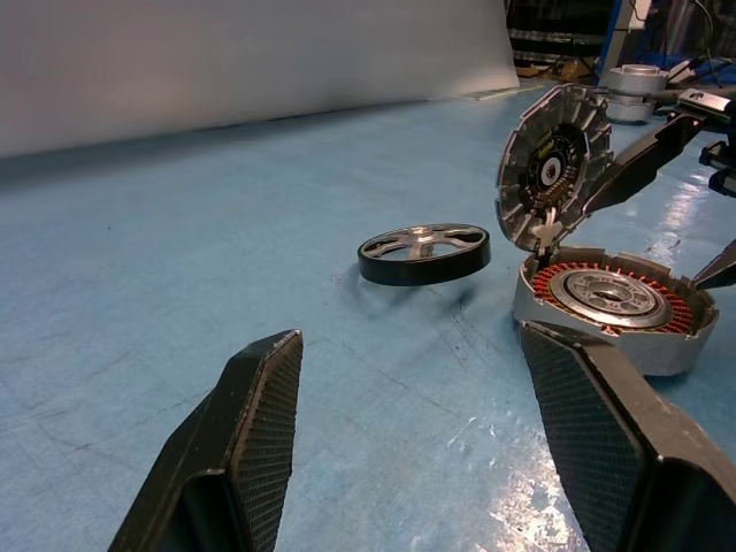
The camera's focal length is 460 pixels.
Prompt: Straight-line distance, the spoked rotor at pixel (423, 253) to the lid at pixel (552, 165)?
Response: 0.088 meters

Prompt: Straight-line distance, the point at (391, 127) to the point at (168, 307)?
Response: 0.511 meters

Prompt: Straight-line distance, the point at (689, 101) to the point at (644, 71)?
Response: 0.670 meters

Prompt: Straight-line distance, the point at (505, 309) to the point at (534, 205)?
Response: 0.063 meters

